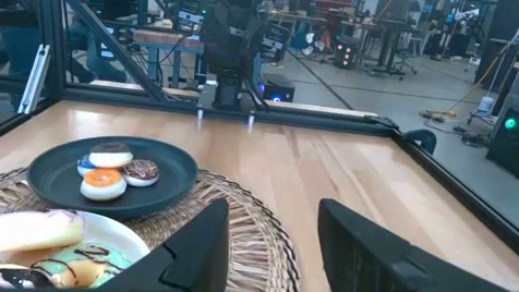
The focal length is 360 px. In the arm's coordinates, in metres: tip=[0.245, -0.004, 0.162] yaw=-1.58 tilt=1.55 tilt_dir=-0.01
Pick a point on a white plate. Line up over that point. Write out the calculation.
White plate: at (107, 231)
Where the gripper would land: below the image
Gap right in the image ≈ -0.109 m
Gap up in the image ≈ 0.187 m
Image right, in the arm's axes = (cos(yaw), sin(yaw)) = (cos(-1.58), sin(-1.58)) = (-0.009, -1.000)
Image up, in the arm's axes = (-sin(yaw), cos(yaw)) = (1.000, -0.009)
Move = gap right * image right + gap up * image up = -0.109 * (-0.009, -1.000) + 0.187 * (1.000, -0.009) = (0.188, 0.107) m
New position = tip + move = (0.245, -0.004) + (0.188, 0.107) = (0.433, 0.103) m
Length of the move = sqrt(0.188^2 + 0.107^2) = 0.216 m
Lined up already (within 0.02 m)? 0.216 >= 0.02, so no
